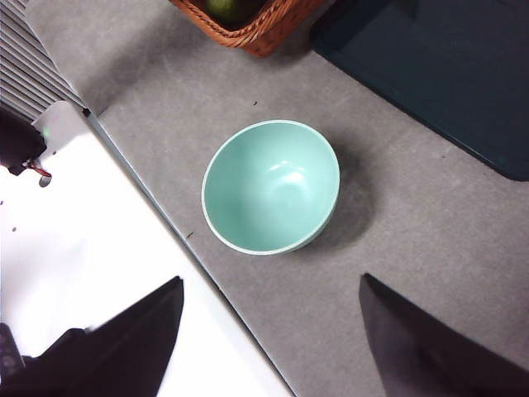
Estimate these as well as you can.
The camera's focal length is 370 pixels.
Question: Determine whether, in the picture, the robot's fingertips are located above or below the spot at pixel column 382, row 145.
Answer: Below.

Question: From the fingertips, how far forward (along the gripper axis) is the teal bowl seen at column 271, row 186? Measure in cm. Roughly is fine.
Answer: 24 centimetres.

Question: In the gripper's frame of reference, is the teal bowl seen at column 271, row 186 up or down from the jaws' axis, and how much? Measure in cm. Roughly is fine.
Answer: 5 centimetres down.

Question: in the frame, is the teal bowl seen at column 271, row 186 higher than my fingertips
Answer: Yes.

